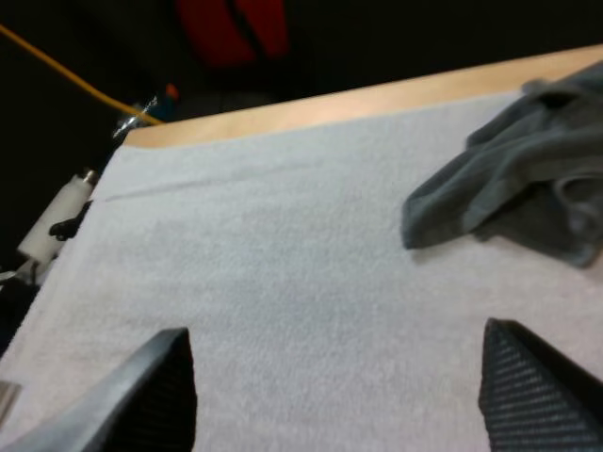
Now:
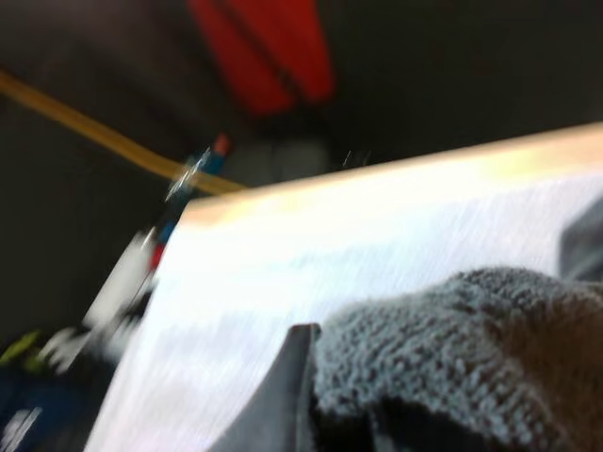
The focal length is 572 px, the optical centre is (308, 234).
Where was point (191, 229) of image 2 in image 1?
[131, 149]
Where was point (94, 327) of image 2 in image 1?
[26, 261]
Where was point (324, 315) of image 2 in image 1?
[252, 219]
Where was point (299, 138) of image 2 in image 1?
[247, 94]
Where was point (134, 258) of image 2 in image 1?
[71, 194]
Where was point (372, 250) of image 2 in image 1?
[301, 162]
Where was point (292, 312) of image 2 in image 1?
[223, 221]
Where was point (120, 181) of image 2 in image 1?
[63, 115]
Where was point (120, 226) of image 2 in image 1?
[59, 161]
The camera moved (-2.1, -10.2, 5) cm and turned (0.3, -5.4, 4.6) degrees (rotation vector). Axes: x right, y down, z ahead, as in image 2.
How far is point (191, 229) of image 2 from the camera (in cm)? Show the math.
In image 1: (131, 149)
Lens distortion: small
With the camera's turn undone = (131, 149) rotated by (-0.3, 5.4, -4.6) degrees = (183, 166)
Disparity in y = 166 - 229 = -63 px
Pixels from centre = 166 - 234 = -68 px
Depth = (focal length × move down - pixels from centre × move ahead) / disparity = (572 × (-10.2) - (-68) × 5) / (-63) = (-5834.4 - (-340)) / (-63) = -5494.4 / (-63) = 87.2 cm
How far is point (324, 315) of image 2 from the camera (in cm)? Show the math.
In image 1: (252, 219)
Lens distortion: small
With the camera's turn undone = (252, 219) rotated by (-0.3, 5.4, -4.6) degrees = (305, 224)
Disparity in y = 224 - 315 = -91 px
Pixels from centre = 224 - 234 = -10 px
Depth = (focal length × move down - pixels from centre × move ahead) / disparity = (572 × (-10.2) - (-10) × 5) / (-91) = (-5834.4 - (-50)) / (-91) = -5784.4 / (-91) = 63.6 cm
